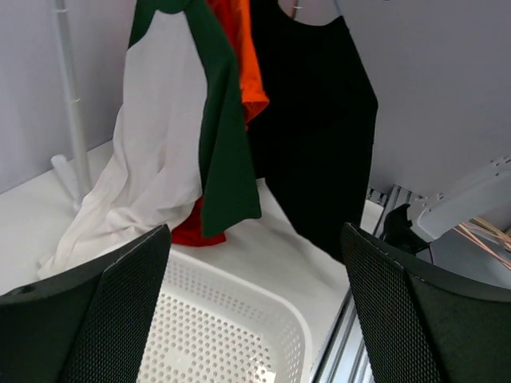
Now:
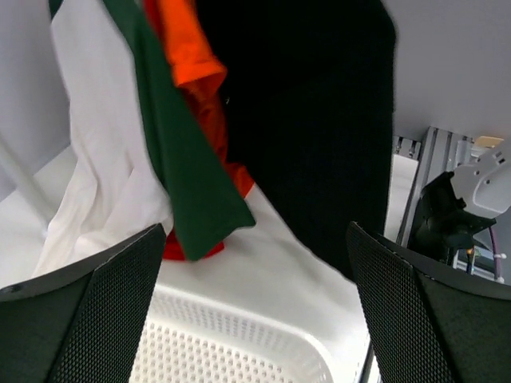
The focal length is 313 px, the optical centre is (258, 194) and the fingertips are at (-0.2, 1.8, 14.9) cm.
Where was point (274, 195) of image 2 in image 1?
[282, 198]
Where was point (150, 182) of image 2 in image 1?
[192, 170]
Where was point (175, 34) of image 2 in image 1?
[246, 73]
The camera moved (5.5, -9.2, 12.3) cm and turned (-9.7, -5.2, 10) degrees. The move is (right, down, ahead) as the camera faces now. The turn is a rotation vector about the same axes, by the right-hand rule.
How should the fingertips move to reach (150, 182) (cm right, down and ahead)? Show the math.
Match in image 1: (192, 170)
Lens distortion: small
Without the rotation = (192, 170) rotated by (9.7, 5.2, -10) degrees = (212, 126)
Parallax in x = 212 - 150 = 62 px
Pixels from centre = 212 - 258 = -46 px
Depth = (focal length * move right - pixels from centre * move ahead) / parallax = (313 * 5.5 - (-46) * 12.3) / 62 = (1721.5 - (-565.8)) / 62 = 2287.3 / 62 = 36.9 cm
Right of the camera = (x - centre x) * depth / focal length = (150 - 258) * 36.9 / 313 = -12.7 cm
Down from the camera = (y - centre y) * depth / focal length = (182 - 194) * 36.9 / 313 = -1.4 cm
From the fingertips = (right, down, depth) - fingertips = (-12.7, -1.4, 36.9) - (-0.2, 1.8, 14.9) = (-12.5, -3.2, 22.0) cm
Between the fingers? no
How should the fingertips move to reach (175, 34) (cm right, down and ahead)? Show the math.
Match in image 1: (246, 73)
Lens distortion: small
Without the rotation = (246, 73) rotated by (9.7, 5.2, -10) degrees = (247, 10)
Parallax in x = 247 - 175 = 72 px
Pixels from centre = 247 - 258 = -11 px
Depth = (focal length * move right - pixels from centre * move ahead) / parallax = (313 * 5.5 - (-11) * 12.3) / 72 = (1721.5 - (-135.3)) / 72 = 1856.8 / 72 = 25.8 cm
Right of the camera = (x - centre x) * depth / focal length = (175 - 258) * 25.8 / 313 = -6.8 cm
Down from the camera = (y - centre y) * depth / focal length = (34 - 194) * 25.8 / 313 = -13.2 cm
From the fingertips = (right, down, depth) - fingertips = (-6.8, -13.2, 25.8) - (-0.2, 1.8, 14.9) = (-6.6, -15.0, 10.9) cm
Between the fingers? no
